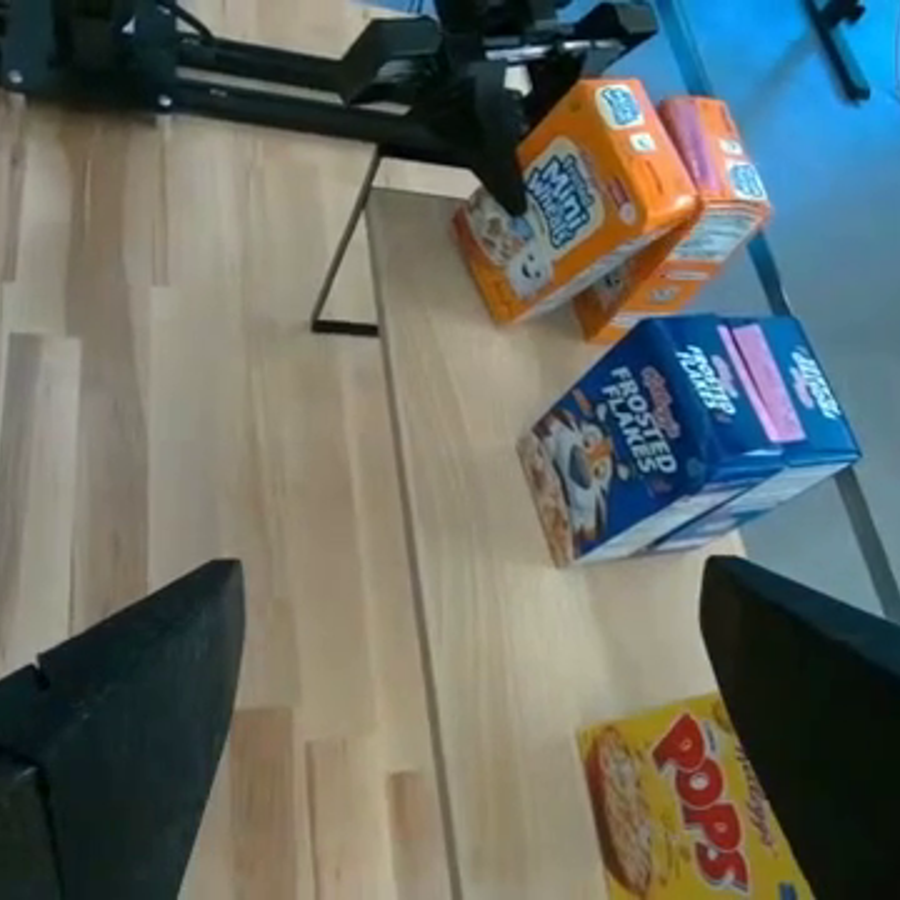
Measuring x from the photo's centre, increasing to the left, is the orange box @ [608, 186]'s horizontal error negative or positive?
Negative.
Measured horizontally, which side edge of the photo is a shorter distance from the blue box @ [648, 448]: left or right?
Right.
Drag the orange box @ [608, 186] horizontally toward the nearest side edge of the frame. Which of its sides is at the front, left or right?
Right.
